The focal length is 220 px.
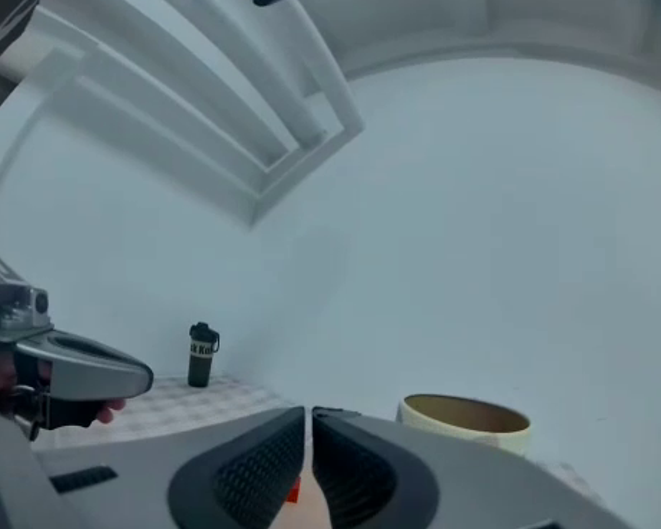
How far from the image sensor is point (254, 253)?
0.948 meters

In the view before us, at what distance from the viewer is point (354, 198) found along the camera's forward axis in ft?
2.672

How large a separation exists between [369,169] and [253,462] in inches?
36.09

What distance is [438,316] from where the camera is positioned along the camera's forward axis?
552 millimetres

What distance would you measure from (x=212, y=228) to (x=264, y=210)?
275 mm

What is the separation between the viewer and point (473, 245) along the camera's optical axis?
577mm

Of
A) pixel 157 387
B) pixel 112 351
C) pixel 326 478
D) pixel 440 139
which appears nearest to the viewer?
pixel 326 478

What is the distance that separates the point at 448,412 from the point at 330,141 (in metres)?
1.101

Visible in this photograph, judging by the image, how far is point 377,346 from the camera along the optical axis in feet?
1.925

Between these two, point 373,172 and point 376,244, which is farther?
point 373,172

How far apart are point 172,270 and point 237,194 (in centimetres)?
47.8

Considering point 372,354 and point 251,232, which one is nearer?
point 372,354

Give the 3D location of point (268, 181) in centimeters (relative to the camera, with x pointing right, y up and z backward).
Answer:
(-31.3, 44.1, -108.6)

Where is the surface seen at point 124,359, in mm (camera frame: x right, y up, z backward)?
(-178, -76, -126)

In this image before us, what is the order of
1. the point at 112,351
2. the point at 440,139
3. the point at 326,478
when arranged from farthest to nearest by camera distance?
the point at 440,139, the point at 112,351, the point at 326,478

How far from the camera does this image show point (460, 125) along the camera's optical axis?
73.8cm

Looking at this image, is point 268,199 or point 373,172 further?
point 268,199

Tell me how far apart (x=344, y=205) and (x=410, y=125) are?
0.463m

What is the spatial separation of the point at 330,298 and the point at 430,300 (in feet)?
1.017

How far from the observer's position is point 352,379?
57.8cm

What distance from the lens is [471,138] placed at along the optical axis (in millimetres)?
701

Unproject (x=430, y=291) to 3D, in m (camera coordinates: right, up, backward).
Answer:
(0.283, -0.071, -0.583)

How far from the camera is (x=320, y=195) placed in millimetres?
895
